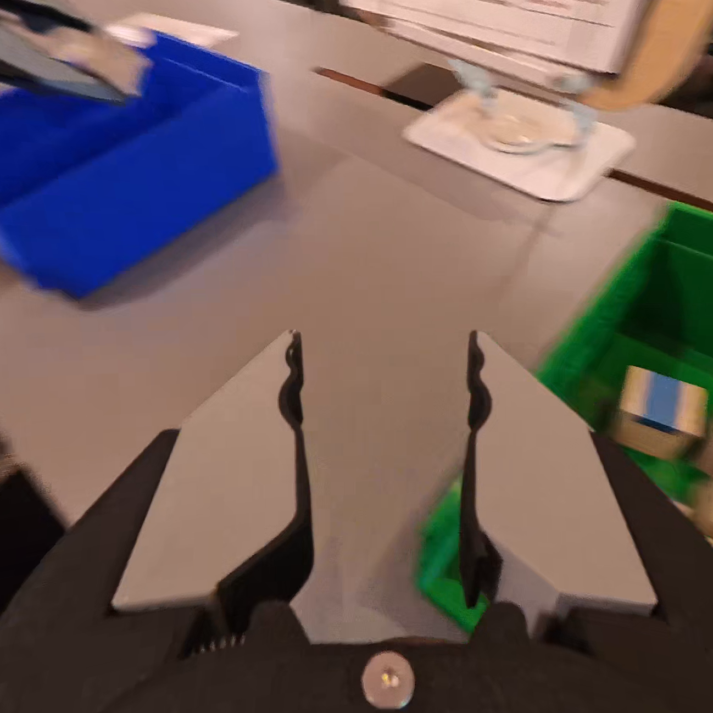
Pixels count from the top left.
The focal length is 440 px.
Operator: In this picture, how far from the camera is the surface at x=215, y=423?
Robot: Its depth is about 4 in.
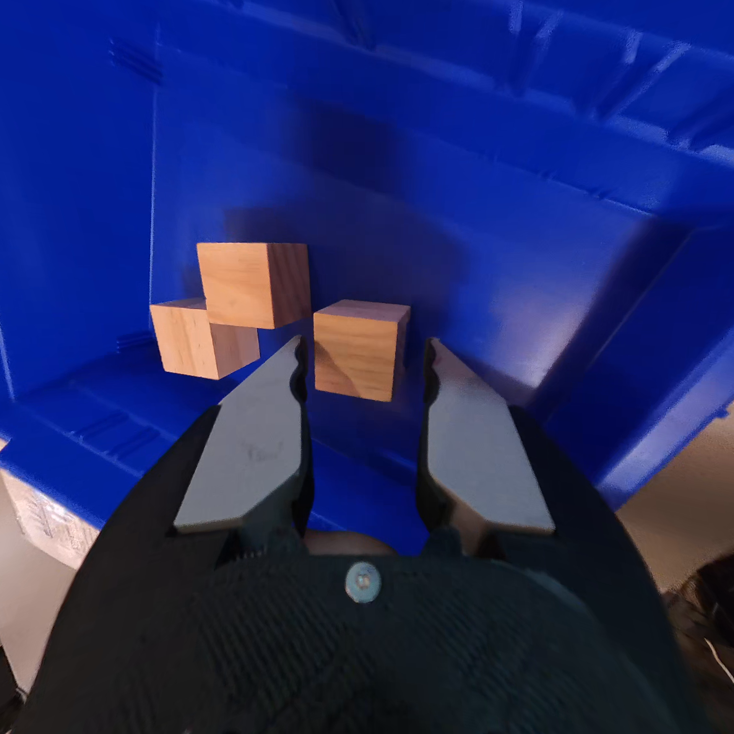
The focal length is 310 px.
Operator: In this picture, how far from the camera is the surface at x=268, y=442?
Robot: Its depth is about 3 in.
